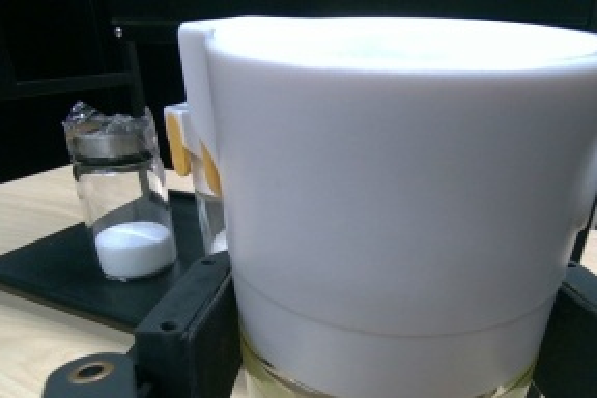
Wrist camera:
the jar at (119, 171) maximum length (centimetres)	11.0
